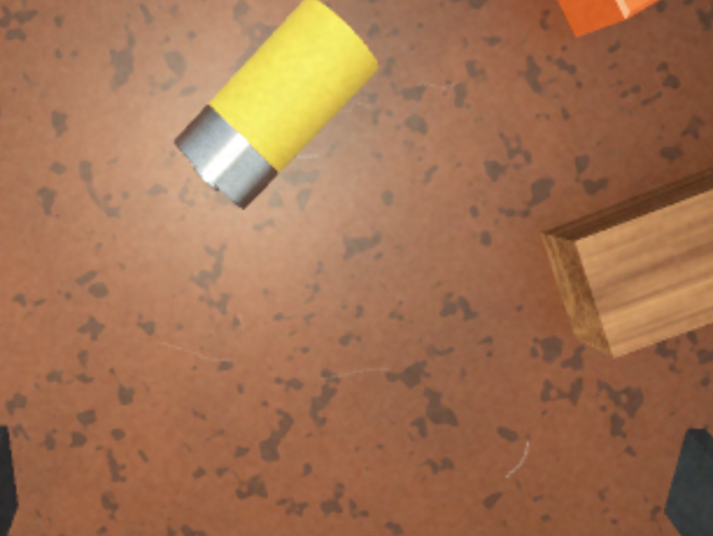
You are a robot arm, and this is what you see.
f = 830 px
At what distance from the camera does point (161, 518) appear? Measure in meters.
Approx. 0.242m.

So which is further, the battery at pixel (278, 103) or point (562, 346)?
Point (562, 346).

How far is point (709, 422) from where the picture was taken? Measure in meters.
Approx. 0.260m.

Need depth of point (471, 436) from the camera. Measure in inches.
Approx. 9.9in.

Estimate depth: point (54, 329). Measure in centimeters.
Approx. 23.0cm.

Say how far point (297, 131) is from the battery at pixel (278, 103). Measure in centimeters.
Approx. 0.9cm.

